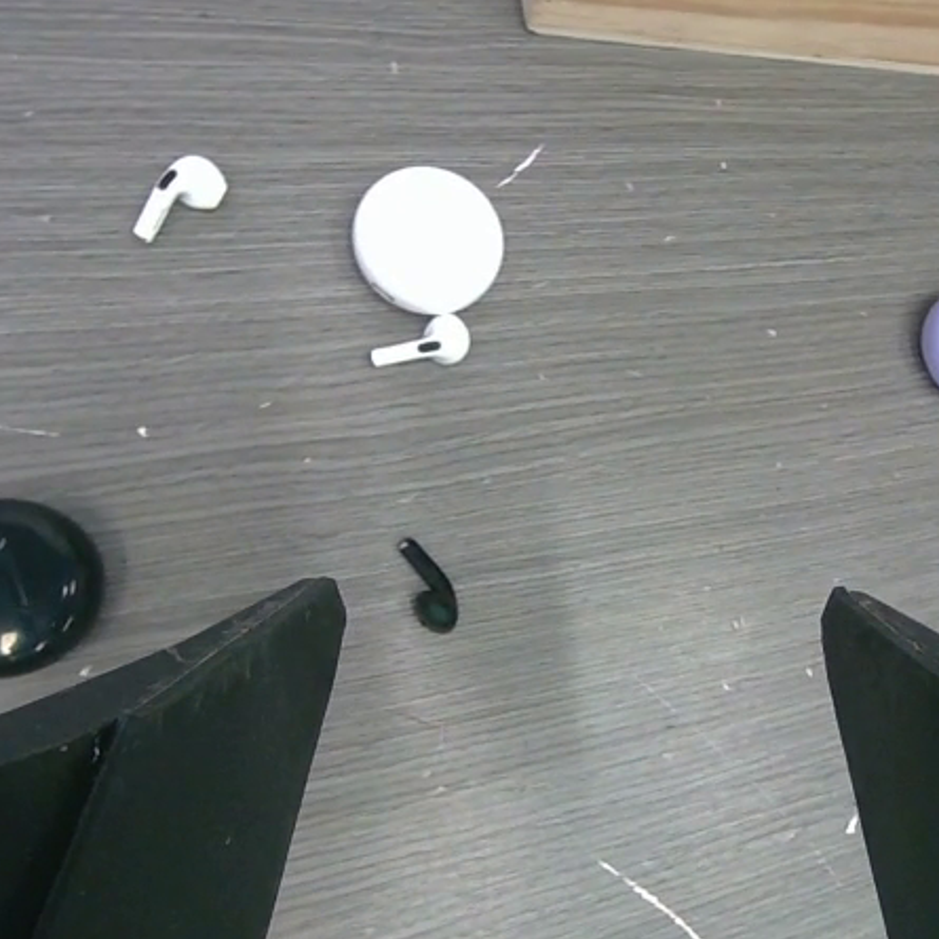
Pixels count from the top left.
<question>which is further from the gripper's fingertips, the white earbud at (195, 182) or the black disc at (7, 568)? give the object's name.</question>
<answer>white earbud</answer>
<question>To bring the black disc at (7, 568) to the white disc at (429, 245), should the robot move it toward the left or the right side of the image?</question>
<answer>right</answer>
<question>For reaching the white disc at (429, 245), does the black disc at (7, 568) go up or down in the picture?</question>
<answer>up</answer>
